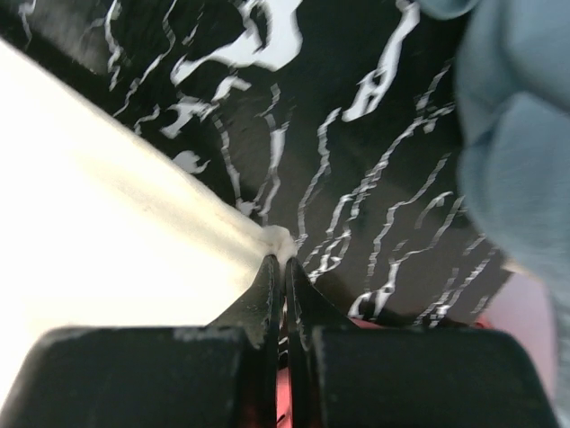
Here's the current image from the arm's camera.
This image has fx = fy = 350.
Quick one: depth of pixel (509, 80)?
Options: 0.139 m | 0.286 m | 0.590 m | 1.216 m
0.139 m
Give the depth of pixel (490, 56) relative to the camera.
Options: 0.608 m | 0.142 m | 0.294 m | 1.260 m
0.142 m
Tell me how far it is between pixel (105, 388) and pixel (369, 39).
Options: 0.252 m | 0.091 m | 0.152 m
0.152 m
Work out how far pixel (74, 215) is from the camera's viewpoint.
Options: 0.112 m | 0.040 m | 0.056 m | 0.079 m
0.112 m
Quick one: depth of pixel (348, 88)?
Options: 0.437 m | 0.256 m | 0.744 m | 0.150 m
0.150 m
Where along the depth axis is pixel (105, 388), counting from the camera?
Options: 0.030 m | 0.014 m
0.030 m
Along the viewing direction, how far away is pixel (369, 39)?
Options: 0.240 m | 0.144 m
0.144 m
